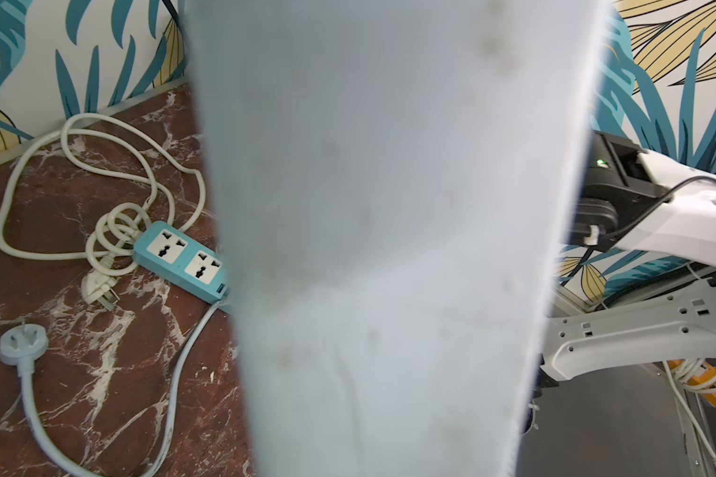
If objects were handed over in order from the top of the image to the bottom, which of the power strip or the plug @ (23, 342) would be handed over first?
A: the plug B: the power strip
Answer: B
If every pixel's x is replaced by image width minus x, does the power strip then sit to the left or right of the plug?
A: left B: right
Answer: A
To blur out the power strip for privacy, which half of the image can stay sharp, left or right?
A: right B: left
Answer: A
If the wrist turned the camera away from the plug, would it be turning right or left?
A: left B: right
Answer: B
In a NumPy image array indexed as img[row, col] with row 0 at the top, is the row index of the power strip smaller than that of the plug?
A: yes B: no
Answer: A
